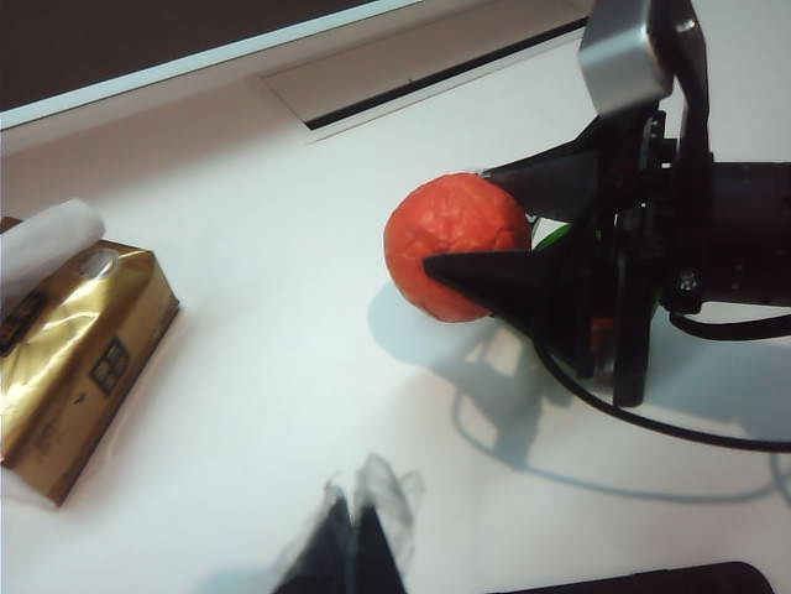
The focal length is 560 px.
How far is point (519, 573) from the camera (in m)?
0.286
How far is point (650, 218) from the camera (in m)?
0.221
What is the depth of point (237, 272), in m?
0.394
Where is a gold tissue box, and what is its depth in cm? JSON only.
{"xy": [78, 340], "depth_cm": 28.8}
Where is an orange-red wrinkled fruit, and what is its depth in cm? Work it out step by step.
Location: (457, 213)
Endpoints: (414, 305), (489, 182)
Size in the image = √((489 - 414)² + (305 - 182)²) = 144 px
Actual size ≈ 6.9 cm
Distance = focal length · actual size / size in the image = 560 · 6.9 / 144 = 26.8 cm
